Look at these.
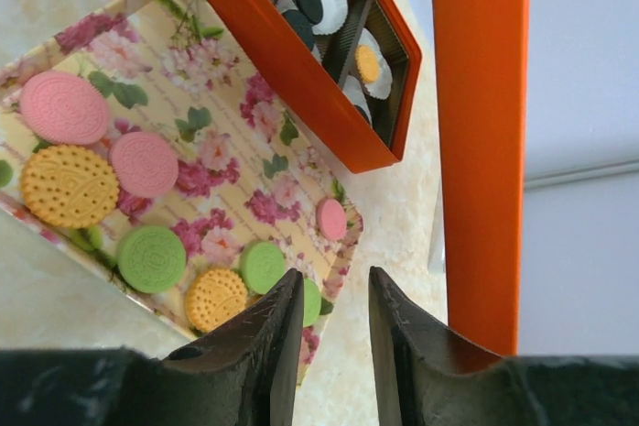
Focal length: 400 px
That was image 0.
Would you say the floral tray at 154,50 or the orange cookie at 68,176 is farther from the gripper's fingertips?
the floral tray
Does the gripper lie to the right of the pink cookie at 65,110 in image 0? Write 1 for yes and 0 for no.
1
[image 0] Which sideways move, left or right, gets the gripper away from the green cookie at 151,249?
right
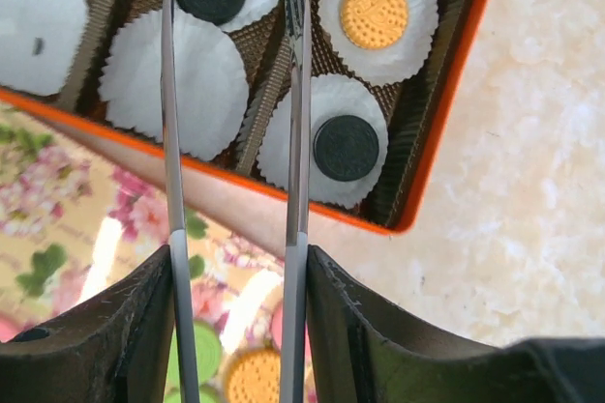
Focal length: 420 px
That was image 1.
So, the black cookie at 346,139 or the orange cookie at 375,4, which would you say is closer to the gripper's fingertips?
the black cookie
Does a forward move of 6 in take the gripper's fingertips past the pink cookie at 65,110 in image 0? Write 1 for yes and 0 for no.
1
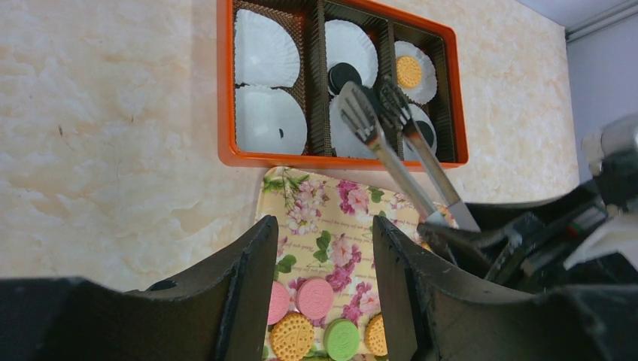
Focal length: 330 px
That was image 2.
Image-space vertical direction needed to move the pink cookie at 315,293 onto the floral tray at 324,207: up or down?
up
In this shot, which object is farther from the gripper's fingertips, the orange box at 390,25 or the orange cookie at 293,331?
the orange box
